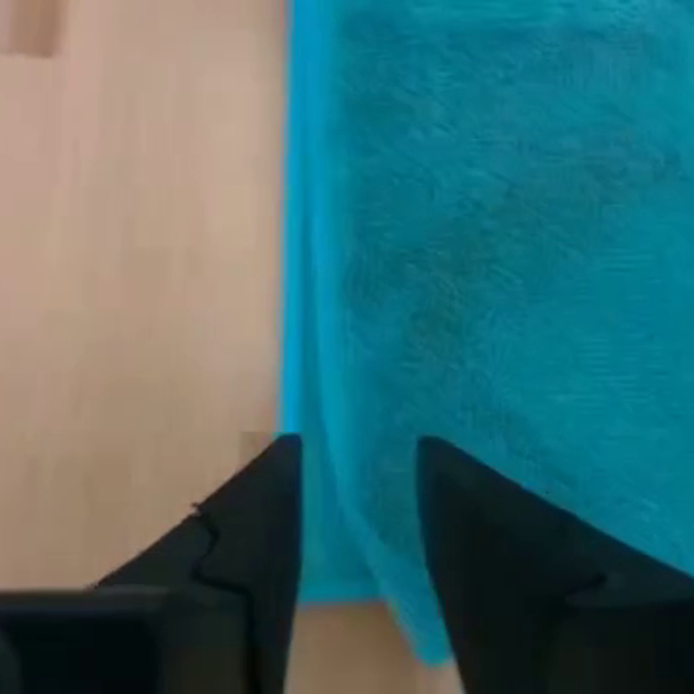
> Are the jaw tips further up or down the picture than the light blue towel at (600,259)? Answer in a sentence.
In the picture, the jaw tips appear further down.
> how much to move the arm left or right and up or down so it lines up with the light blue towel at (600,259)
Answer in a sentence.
To face the light blue towel at (600,259) head-on, the hand should translate 5.3cm right and 2.9cm up.
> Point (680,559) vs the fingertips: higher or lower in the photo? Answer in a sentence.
Point (680,559) is lower in the photo.
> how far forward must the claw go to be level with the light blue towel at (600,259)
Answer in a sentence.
Moving straight along its axis, the tool tip reaches the level of the light blue towel at (600,259) after 3.6cm.
